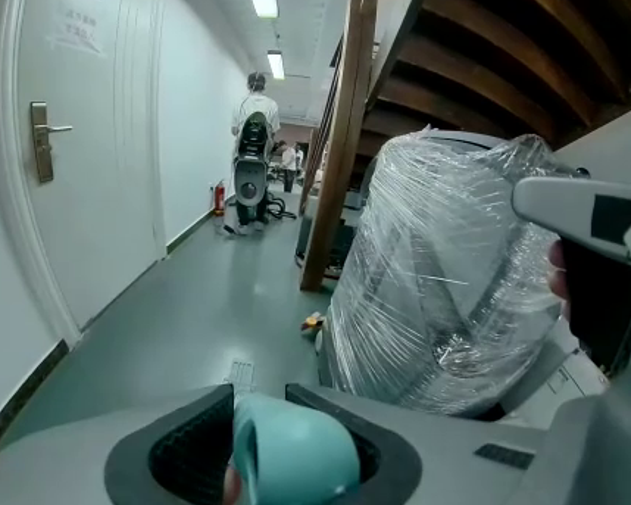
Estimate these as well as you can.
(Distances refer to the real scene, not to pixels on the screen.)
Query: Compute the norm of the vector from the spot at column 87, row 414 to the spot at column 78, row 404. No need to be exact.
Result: I get 8 cm.
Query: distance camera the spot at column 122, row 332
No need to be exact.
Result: The camera is 91 cm from the spot at column 122, row 332.
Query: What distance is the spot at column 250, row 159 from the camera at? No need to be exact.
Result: About 212 cm from the camera.
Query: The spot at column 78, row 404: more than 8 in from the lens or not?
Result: Yes.
